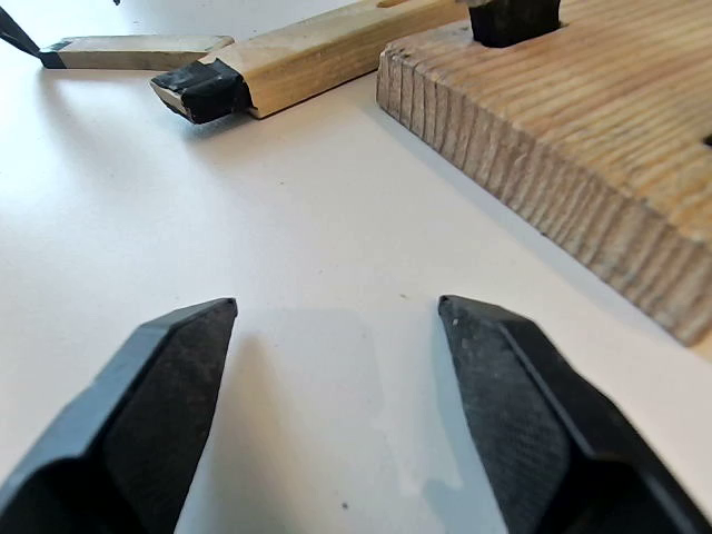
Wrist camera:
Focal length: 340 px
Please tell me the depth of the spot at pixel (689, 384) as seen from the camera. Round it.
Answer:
3 in.
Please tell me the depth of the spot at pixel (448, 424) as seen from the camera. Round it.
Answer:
3 in.
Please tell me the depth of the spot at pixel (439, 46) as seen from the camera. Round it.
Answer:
5 in.
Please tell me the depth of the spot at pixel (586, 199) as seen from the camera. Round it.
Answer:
3 in.
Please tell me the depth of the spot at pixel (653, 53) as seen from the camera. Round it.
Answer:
5 in.
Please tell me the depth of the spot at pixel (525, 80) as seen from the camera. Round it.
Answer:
4 in.
